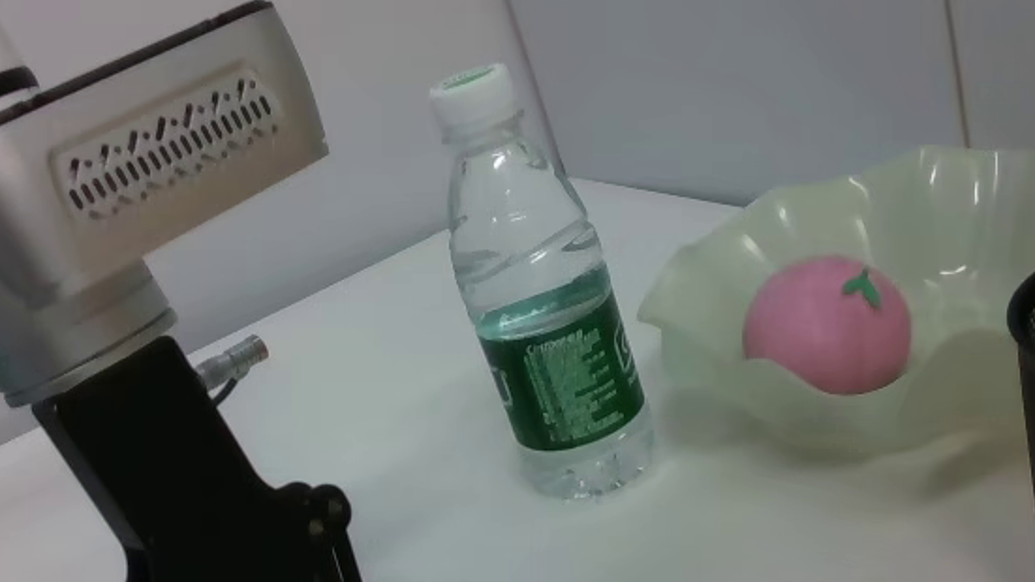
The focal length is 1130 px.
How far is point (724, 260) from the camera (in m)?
0.539
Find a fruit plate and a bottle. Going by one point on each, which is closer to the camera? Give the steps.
Fruit plate: at (955, 220), depth: about 53.5 cm
Bottle: at (528, 265), depth: about 43.7 cm
Comparison: 43.7 < 53.5
Closer: bottle
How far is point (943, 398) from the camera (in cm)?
41.1
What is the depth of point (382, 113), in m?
0.859
